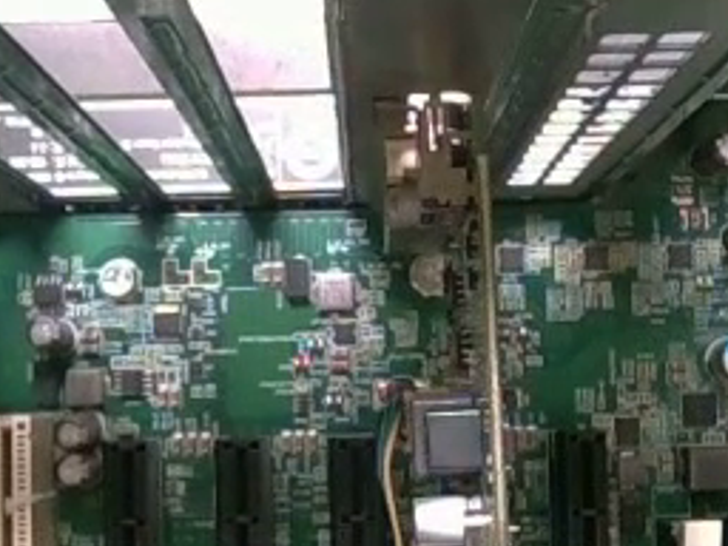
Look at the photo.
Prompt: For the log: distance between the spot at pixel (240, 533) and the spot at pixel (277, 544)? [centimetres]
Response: 0.7cm

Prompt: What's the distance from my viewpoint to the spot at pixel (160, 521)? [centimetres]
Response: 20.6cm

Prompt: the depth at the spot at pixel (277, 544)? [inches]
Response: 8.1in

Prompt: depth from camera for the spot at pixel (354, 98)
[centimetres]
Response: 14.3cm

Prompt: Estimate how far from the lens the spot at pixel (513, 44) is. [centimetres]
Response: 12.2cm

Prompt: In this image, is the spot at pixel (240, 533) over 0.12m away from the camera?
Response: yep

